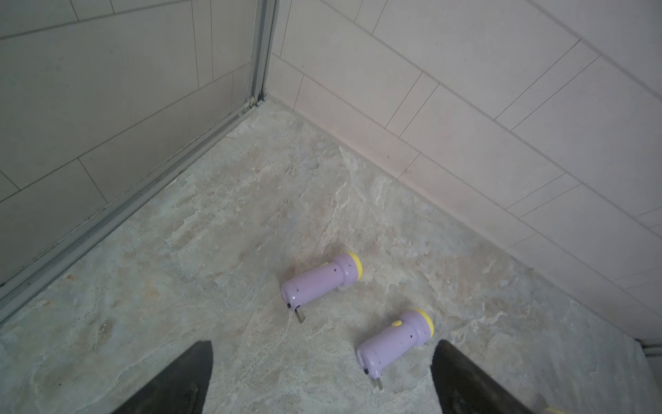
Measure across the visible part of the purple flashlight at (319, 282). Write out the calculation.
True size ≈ 12.0 cm
Opposite edges: (287, 306), (356, 255)
Size in pixels = sqrt((356 - 287)^2 + (306 - 255)^2) = 86 px
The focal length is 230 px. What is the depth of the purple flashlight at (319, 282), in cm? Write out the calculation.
Distance = focal length * true size / size in pixels = 230 * 12.0 / 86 = 32.1 cm
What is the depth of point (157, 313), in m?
0.266
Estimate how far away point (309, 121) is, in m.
0.546
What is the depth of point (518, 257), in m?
0.588
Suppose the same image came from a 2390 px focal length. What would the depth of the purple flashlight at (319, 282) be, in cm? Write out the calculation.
Distance = focal length * true size / size in pixels = 2390 * 12.0 / 86 = 333.5 cm
